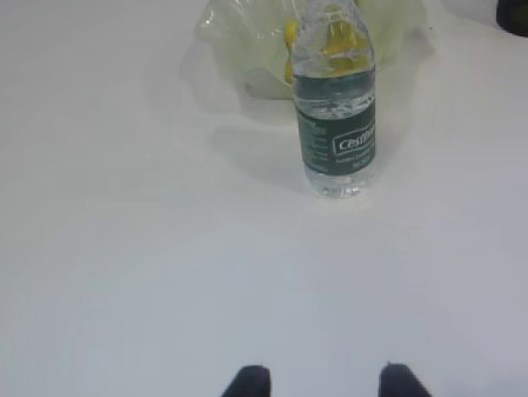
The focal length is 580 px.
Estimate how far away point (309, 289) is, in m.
0.389
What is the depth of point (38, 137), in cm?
52.5
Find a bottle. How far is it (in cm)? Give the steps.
Pixel: (333, 53)
Endpoints: (295, 95), (375, 94)
Span in pixels = √((375 − 295)² + (95 − 94)²) = 80 px
Real span ≈ 5.1 cm
Distance from the camera = focal length × real span / span in pixels = 580 × 5.1 / 80 = 37.0 cm
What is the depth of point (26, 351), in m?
0.383
